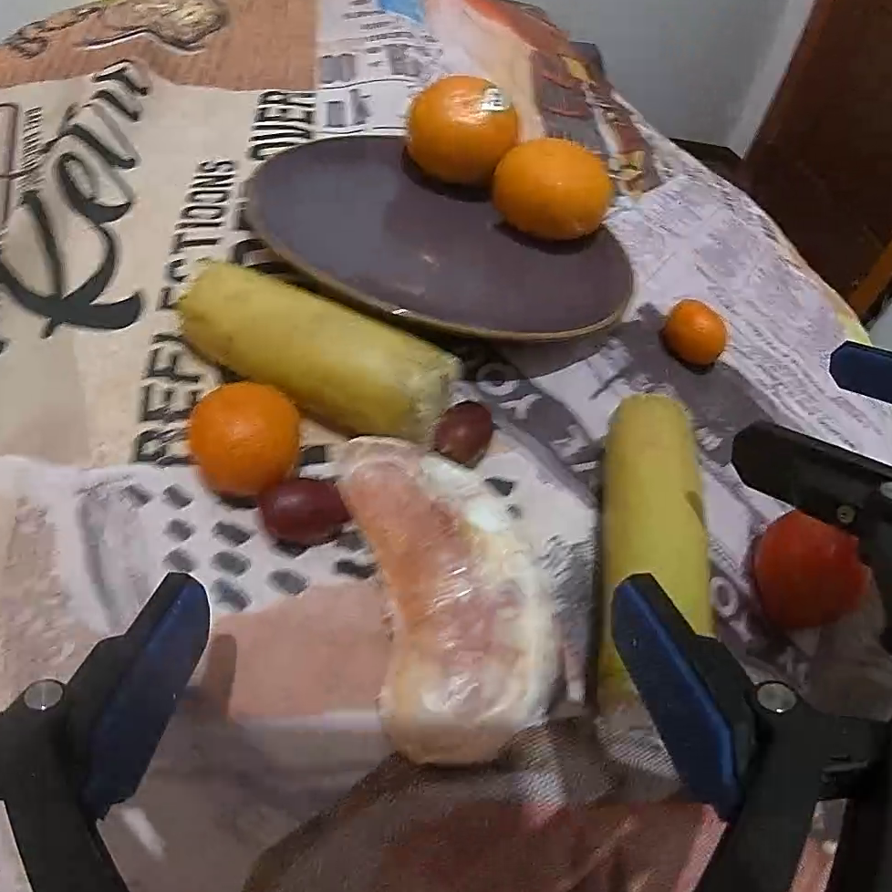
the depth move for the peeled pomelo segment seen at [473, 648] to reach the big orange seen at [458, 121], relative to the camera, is farther
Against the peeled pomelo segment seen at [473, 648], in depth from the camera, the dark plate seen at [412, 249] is farther.
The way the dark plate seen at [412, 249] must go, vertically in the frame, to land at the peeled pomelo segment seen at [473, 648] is down.
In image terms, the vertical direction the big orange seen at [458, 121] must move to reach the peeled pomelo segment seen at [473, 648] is down.
